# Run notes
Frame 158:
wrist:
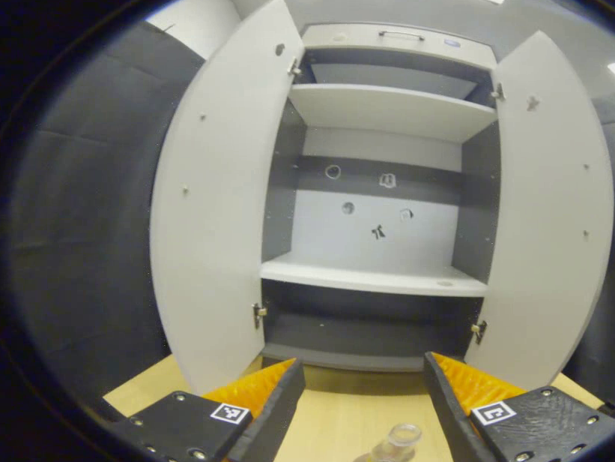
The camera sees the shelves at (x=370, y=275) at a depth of 49.4 centimetres.
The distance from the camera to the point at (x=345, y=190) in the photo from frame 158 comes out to 69.5 centimetres.
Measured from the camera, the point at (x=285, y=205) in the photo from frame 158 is 64.7 centimetres away.
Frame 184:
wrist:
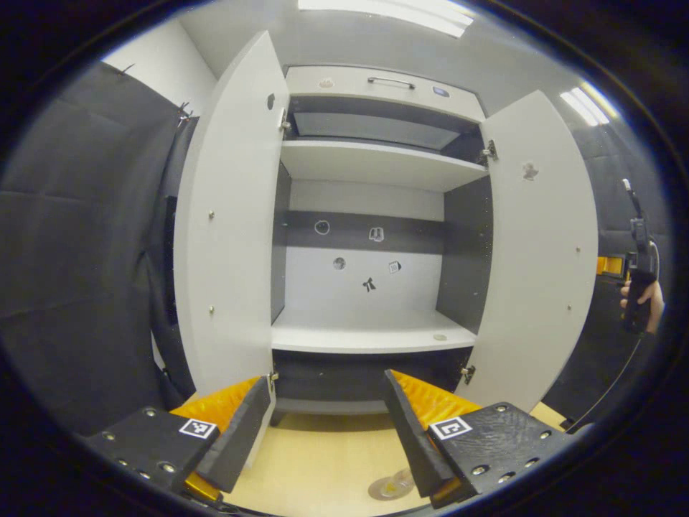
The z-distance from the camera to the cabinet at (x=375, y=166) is 54.0 centimetres.
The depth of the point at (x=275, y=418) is 47.6 centimetres.
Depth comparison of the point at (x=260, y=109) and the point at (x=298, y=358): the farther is the point at (x=298, y=358).
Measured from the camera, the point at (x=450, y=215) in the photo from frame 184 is 67.4 centimetres away.
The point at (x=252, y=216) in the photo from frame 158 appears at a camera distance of 42.5 centimetres.
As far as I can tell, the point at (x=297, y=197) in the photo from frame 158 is 73.0 centimetres from the camera.
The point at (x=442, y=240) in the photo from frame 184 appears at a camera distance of 71.2 centimetres.
